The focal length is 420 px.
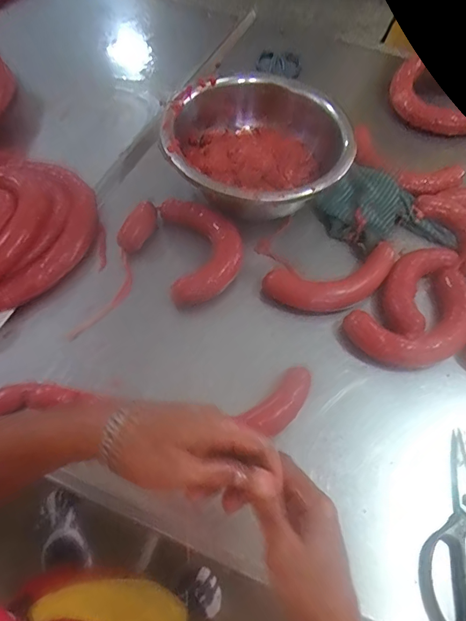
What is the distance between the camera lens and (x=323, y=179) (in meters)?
0.587

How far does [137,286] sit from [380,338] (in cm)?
33.8

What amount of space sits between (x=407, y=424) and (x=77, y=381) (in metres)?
0.413

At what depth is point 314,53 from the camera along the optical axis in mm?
1054

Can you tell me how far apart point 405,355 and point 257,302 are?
20.3 centimetres

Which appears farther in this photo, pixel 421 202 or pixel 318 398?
pixel 421 202

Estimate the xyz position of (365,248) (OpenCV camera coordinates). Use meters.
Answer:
(0.202, -0.095, 0.636)

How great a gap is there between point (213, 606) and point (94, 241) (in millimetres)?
930

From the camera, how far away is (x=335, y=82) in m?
1.114

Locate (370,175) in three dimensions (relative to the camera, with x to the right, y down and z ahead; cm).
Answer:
(21.8, -21.4, 66.2)

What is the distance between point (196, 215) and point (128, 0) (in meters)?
0.766

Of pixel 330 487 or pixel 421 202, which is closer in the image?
pixel 330 487

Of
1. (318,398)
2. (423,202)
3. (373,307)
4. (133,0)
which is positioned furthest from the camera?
(133,0)

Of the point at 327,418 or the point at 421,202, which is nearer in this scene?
the point at 327,418

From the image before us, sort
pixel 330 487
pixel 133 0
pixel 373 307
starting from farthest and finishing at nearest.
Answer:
pixel 133 0 → pixel 373 307 → pixel 330 487

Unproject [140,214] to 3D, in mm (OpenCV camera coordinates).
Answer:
(-139, -144, 629)

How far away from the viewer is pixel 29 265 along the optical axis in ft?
1.873

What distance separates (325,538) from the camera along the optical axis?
0.295m

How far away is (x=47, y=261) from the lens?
0.582 metres

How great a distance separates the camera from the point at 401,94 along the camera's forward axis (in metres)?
0.787

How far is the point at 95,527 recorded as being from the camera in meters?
1.109

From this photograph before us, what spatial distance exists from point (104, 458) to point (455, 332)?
46.8 cm

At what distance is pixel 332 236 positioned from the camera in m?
0.655
